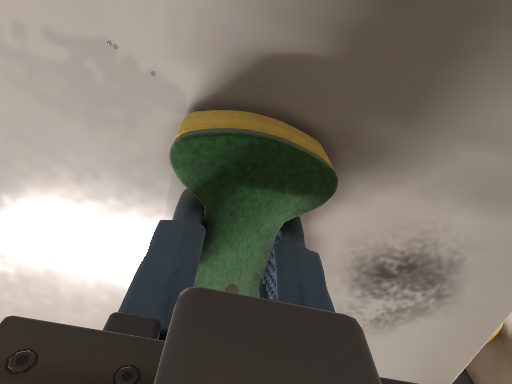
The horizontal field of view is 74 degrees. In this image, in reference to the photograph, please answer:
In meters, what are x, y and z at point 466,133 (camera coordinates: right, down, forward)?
(0.092, -0.026, 0.147)

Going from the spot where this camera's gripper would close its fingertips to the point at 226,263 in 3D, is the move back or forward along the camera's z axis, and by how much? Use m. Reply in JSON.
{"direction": "back", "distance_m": 0.020}

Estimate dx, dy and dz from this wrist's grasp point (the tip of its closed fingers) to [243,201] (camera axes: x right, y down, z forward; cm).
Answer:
(0.4, -1.1, -3.3)

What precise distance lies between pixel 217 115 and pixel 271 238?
5.3 cm

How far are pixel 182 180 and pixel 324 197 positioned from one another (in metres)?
0.052

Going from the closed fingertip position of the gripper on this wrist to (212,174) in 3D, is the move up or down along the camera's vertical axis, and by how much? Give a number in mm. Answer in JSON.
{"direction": "up", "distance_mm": 21}

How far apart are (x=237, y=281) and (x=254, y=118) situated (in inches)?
2.66

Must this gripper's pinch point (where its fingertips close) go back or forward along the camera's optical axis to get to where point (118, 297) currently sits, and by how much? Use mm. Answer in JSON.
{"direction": "forward", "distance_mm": 33}

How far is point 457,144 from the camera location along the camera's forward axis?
0.490 feet

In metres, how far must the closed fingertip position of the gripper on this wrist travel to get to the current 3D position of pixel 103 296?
0.094

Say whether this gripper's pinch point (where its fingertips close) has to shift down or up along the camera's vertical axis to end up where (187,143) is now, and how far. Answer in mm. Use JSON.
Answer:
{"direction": "up", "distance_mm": 31}

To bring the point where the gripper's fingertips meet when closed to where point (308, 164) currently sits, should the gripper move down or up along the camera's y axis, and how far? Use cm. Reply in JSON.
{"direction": "up", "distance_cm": 2.4}

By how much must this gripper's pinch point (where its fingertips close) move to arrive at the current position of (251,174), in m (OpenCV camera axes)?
(0.007, -0.021, -0.038)

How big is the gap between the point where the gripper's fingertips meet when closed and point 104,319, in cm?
10.8

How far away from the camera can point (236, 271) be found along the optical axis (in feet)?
0.457

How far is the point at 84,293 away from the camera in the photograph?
0.619 feet

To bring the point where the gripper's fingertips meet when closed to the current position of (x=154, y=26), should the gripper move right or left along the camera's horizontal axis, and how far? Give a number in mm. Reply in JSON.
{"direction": "left", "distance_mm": 29}

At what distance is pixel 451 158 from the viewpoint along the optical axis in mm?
152

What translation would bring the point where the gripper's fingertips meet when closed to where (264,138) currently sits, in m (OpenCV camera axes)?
(0.012, -0.033, -0.043)

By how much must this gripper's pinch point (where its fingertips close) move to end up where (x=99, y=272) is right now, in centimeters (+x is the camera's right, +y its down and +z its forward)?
(-7.5, 2.9, 2.4)
